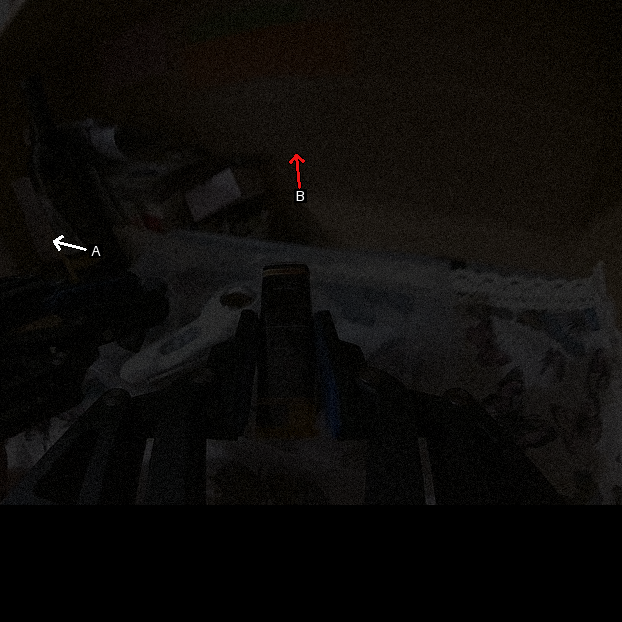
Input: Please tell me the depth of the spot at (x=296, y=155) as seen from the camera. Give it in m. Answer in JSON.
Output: {"result_m": 0.331}
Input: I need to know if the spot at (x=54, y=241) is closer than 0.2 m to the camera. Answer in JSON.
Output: {"result": false}
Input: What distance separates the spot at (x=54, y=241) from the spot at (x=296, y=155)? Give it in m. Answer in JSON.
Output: {"result_m": 0.381}
